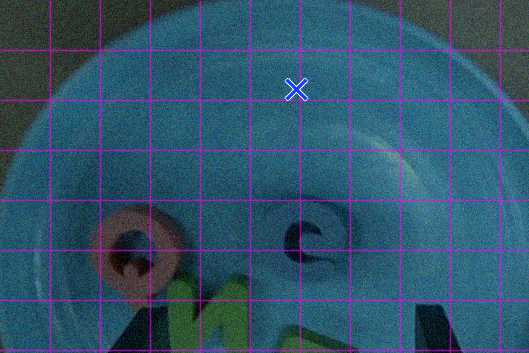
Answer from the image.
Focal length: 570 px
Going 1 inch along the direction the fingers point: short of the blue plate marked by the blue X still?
yes
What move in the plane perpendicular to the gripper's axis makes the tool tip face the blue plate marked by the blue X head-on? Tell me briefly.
That's 0.0 inches to the right and 2.6 inches up.
